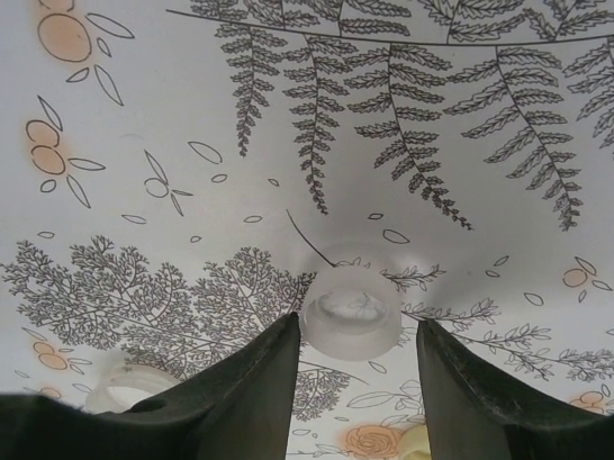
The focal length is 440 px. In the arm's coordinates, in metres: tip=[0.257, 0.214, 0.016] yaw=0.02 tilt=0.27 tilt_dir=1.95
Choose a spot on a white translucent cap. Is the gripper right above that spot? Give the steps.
White translucent cap: at (351, 321)
Going straight down, the gripper lands at: (357, 319)
Gap right in the image ≈ -0.002 m
Gap up in the image ≈ -0.001 m
Image right, in the arm's axes = (cos(yaw), sin(yaw)) = (cos(0.02), sin(0.02)) = (1.000, 0.020)
Image up, in the arm's axes = (-sin(yaw), cos(yaw)) = (-0.020, 1.000)
Move = gap right × image right + gap up × image up = -0.002 × (1.000, 0.020) + (-0.001) × (-0.020, 1.000) = (-0.002, -0.001) m
New position = tip + move = (0.257, 0.214) + (-0.002, -0.001) = (0.255, 0.213) m
Distance to move = √((-0.002)² + (-0.001)²) = 0.002 m
Lined up (within 0.02 m)? 0.002 < 0.02, so yes
